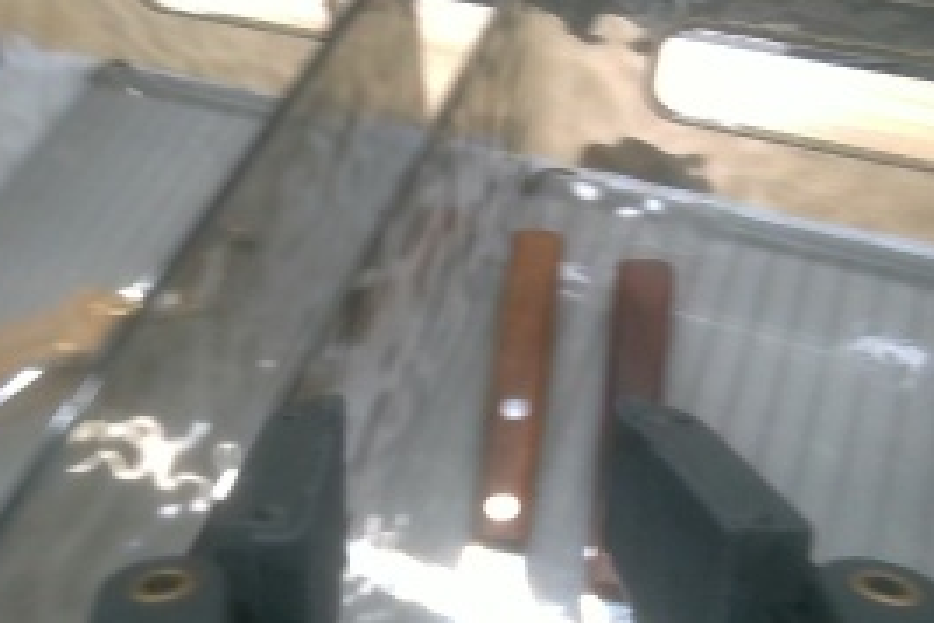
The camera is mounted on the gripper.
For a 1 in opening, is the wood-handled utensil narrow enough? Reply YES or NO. YES
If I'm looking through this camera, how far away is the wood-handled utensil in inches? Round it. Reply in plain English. It's roughly 8 in from the lens.
